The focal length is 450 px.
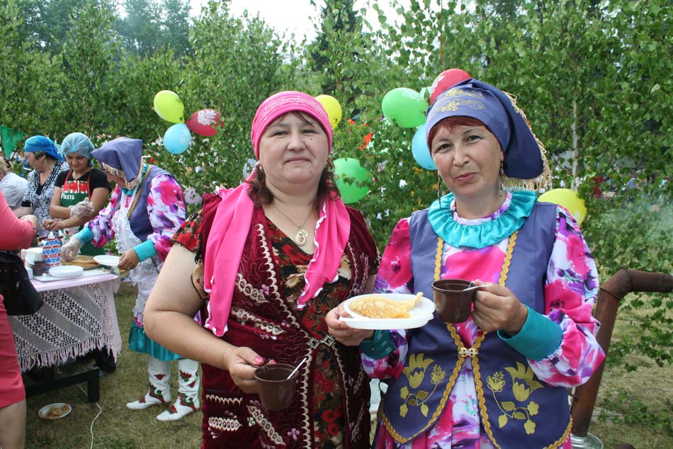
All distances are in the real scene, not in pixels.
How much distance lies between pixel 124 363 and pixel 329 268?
4624 millimetres

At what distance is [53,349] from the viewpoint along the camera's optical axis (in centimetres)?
391

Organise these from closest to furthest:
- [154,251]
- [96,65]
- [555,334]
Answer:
[555,334]
[154,251]
[96,65]

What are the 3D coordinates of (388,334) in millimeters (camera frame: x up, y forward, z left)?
(-392, 1599, -185)

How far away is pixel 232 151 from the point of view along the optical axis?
5.98 metres

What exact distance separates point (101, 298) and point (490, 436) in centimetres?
385

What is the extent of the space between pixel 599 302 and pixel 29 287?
402 centimetres

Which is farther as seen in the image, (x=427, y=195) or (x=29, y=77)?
(x=29, y=77)

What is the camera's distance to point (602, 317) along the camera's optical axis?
3.00 m

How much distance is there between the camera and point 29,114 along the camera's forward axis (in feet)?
27.0

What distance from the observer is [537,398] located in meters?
1.45

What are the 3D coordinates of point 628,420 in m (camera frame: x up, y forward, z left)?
(-1.78, 4.08, -2.65)

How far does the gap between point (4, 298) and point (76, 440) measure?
1476 mm

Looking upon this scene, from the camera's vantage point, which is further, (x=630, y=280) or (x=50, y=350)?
(x=50, y=350)

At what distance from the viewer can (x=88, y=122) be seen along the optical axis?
27.3 ft

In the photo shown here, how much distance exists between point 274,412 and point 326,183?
3.18 feet

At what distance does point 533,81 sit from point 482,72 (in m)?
0.37

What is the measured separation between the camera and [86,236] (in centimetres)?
426

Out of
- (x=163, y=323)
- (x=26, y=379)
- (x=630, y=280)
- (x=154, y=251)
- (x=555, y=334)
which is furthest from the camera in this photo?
(x=26, y=379)

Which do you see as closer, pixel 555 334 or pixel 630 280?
pixel 555 334

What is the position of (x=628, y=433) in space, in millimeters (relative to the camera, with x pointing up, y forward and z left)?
(-1811, 3902, -2537)

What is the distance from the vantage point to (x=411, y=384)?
1.61 meters

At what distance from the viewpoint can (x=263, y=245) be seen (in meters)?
1.72
